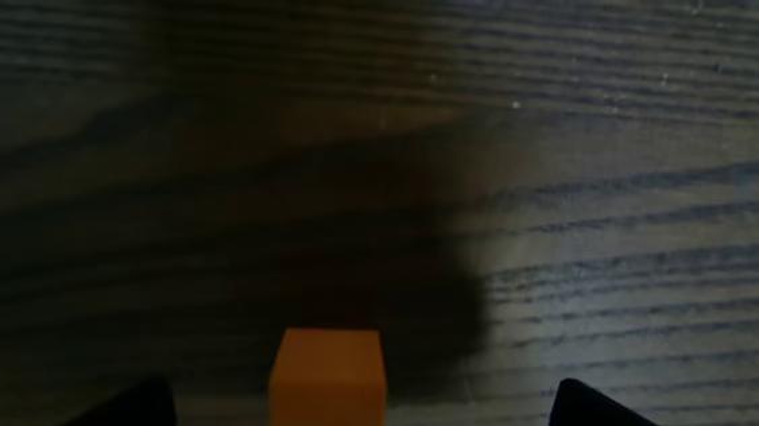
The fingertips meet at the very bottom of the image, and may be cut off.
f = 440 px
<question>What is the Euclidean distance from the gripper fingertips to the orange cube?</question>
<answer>0.8 centimetres</answer>
